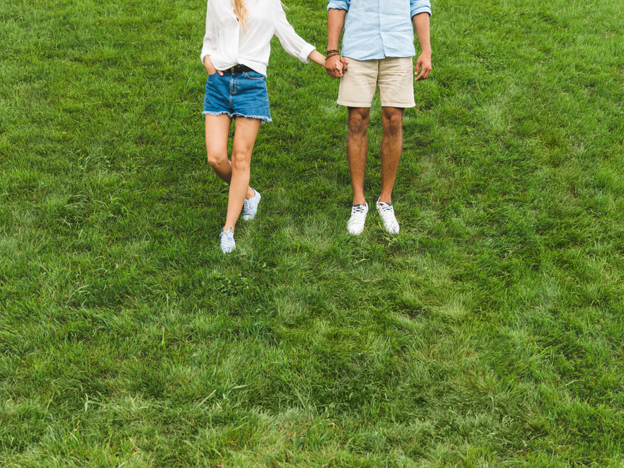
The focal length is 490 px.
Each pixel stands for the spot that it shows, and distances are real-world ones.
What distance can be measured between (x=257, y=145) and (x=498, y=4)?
5015 millimetres

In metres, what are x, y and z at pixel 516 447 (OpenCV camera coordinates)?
(1.20, 1.24, 2.84)

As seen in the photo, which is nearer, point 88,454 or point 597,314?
point 88,454

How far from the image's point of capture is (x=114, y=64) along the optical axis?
247 inches

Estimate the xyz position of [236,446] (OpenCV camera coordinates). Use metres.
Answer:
(-0.43, 1.21, 2.79)

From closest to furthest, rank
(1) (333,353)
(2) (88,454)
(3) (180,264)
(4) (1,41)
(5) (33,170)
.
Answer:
1. (2) (88,454)
2. (1) (333,353)
3. (3) (180,264)
4. (5) (33,170)
5. (4) (1,41)

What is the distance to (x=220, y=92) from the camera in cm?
387

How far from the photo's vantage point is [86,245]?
13.4ft

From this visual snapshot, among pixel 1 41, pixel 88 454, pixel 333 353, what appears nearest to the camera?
pixel 88 454

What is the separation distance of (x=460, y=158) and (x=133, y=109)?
12.0 feet

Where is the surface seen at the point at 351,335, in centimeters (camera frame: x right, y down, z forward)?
(28, 72, 348)

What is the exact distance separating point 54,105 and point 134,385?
3840 millimetres

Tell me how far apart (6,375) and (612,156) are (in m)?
5.61

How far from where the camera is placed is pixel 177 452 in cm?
275

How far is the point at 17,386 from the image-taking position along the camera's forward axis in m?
3.02

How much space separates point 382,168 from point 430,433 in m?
2.41

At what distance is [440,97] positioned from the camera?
5.92 meters

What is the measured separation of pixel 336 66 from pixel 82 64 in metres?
3.77

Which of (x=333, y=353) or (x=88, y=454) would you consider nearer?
(x=88, y=454)

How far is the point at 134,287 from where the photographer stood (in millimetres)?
3726

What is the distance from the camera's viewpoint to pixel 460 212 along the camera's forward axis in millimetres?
4583

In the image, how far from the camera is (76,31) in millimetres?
6635
